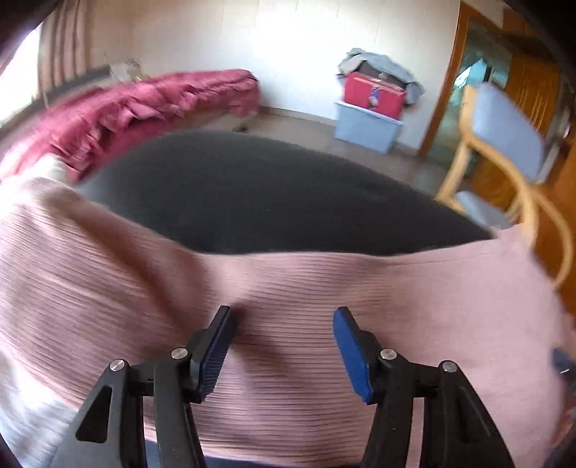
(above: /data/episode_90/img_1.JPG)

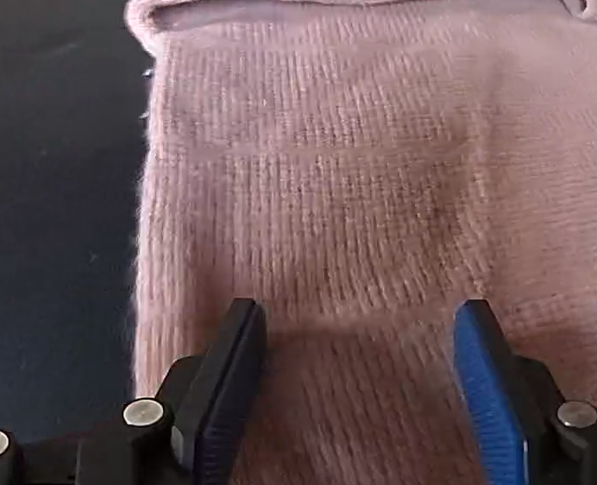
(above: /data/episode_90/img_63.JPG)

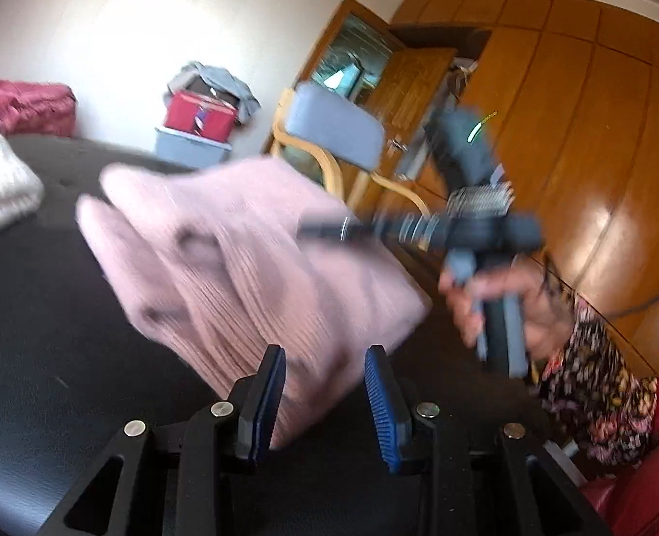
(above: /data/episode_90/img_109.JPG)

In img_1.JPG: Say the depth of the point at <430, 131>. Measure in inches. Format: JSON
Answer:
{"value_in": 67.1}
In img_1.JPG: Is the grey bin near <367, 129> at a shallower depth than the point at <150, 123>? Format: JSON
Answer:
{"value": false}
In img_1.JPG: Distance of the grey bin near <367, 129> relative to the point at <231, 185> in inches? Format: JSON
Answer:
{"value_in": 71.2}
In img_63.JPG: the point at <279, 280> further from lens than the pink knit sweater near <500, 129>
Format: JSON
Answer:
{"value": false}
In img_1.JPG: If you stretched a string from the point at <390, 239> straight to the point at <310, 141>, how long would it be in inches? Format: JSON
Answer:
{"value_in": 71.3}
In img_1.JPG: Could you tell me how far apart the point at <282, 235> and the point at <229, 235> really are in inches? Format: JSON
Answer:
{"value_in": 1.8}
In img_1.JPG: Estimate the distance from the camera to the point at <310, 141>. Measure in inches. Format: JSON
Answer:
{"value_in": 69.2}
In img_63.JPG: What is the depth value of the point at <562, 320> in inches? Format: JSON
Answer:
{"value_in": 4.9}
